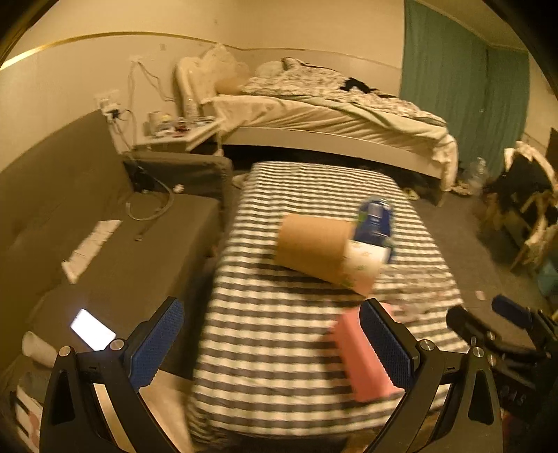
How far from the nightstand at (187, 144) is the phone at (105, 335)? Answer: roughly 35.7 in
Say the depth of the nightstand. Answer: roughly 36.9 in
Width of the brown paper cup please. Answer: roughly 3.2 in
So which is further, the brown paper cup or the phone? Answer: the phone
